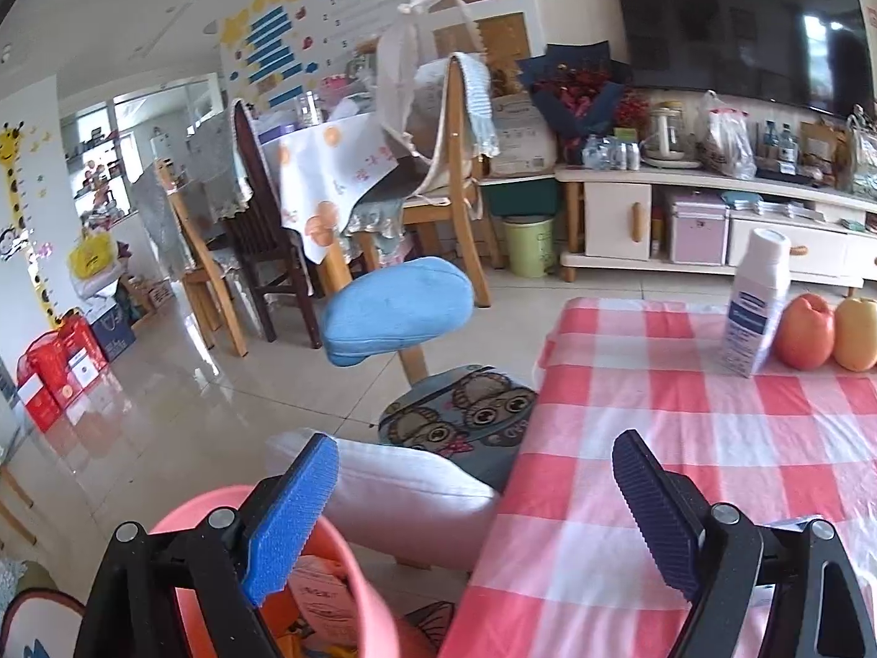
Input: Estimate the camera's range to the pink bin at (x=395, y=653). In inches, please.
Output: around 6.4 inches
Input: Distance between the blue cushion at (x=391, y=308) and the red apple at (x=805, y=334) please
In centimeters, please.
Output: around 55.2 centimeters
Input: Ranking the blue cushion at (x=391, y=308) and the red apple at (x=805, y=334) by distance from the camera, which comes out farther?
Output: the blue cushion
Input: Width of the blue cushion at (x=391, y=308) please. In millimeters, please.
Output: around 133 millimeters
